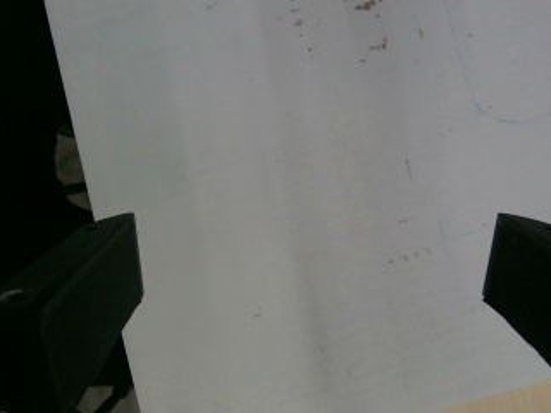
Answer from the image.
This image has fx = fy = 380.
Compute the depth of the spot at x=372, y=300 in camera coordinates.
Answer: 11.0 inches
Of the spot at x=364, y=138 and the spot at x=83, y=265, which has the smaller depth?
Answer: the spot at x=83, y=265
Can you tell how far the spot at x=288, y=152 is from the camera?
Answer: 11.2 inches
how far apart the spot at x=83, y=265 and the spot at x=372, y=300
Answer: 9.6 inches
